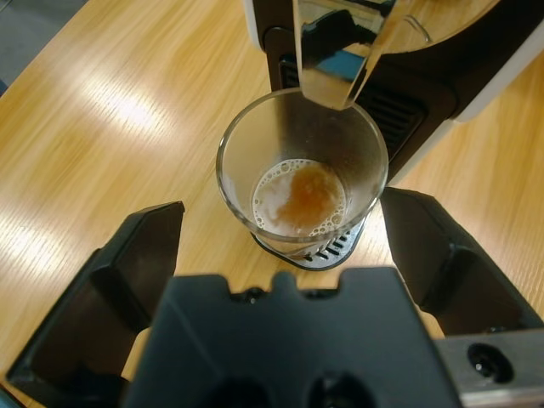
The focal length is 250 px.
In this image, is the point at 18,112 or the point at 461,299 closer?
the point at 461,299

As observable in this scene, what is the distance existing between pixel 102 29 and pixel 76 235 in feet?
0.801

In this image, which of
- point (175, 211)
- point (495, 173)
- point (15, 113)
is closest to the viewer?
point (175, 211)

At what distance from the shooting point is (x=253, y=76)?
0.831ft

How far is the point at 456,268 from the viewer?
7.4 cm

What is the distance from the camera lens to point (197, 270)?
20.6 centimetres

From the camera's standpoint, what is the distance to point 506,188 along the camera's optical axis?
0.209 meters

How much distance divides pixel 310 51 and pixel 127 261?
81 millimetres

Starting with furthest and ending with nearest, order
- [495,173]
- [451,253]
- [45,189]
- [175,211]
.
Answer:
[45,189]
[495,173]
[175,211]
[451,253]

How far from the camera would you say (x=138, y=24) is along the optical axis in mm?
282

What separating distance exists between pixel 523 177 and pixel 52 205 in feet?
1.365

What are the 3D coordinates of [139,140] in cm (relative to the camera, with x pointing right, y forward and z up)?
(-13.2, 24.1, 7.6)

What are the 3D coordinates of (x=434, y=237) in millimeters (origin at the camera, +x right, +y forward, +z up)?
(50, 81, -6)

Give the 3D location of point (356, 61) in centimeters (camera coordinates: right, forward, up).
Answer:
(2.1, 6.8, 4.3)

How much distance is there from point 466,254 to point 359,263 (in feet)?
0.432

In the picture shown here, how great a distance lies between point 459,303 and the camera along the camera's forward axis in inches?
3.01

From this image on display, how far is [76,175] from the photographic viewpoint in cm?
23.5

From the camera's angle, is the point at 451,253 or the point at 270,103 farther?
the point at 270,103

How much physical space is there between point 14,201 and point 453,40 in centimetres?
34.2

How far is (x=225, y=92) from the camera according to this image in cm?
25.0

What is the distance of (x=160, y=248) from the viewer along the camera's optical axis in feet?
0.317

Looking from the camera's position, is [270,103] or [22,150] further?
[22,150]

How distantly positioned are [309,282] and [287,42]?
156 mm
